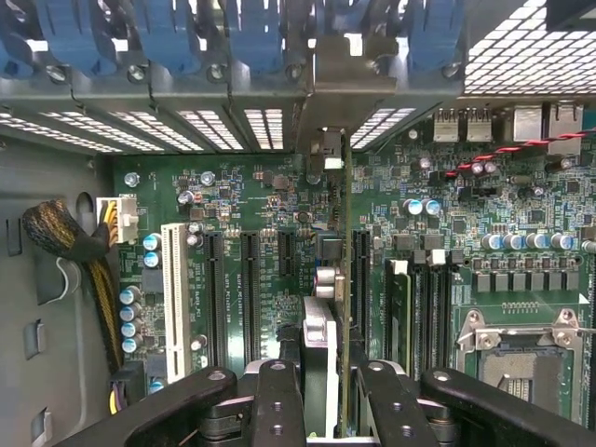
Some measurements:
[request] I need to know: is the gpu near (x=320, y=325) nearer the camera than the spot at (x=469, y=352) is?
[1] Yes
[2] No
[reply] [1] Yes
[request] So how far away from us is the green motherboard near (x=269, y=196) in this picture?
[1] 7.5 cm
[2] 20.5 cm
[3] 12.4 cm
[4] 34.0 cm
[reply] [2] 20.5 cm
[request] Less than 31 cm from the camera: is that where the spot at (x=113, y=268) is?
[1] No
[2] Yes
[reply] [2] Yes
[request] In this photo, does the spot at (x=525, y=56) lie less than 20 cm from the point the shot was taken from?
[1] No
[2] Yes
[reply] [2] Yes
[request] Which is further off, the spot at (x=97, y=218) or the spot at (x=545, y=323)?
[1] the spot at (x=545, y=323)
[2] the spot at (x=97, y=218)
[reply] [1] the spot at (x=545, y=323)
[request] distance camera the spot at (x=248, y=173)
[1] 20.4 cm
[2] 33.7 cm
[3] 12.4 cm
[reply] [1] 20.4 cm
